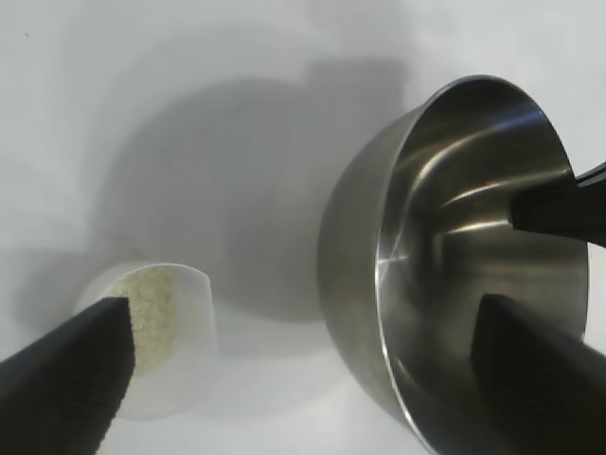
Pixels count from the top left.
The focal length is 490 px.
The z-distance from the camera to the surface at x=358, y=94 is 0.403 metres.
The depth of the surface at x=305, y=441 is 0.371 metres.
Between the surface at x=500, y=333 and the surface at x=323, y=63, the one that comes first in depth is the surface at x=500, y=333.
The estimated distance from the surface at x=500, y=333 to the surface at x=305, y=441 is 0.302 metres.
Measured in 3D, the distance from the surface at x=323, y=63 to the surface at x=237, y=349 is 0.226 metres.
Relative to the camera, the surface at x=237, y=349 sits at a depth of 0.343 metres.
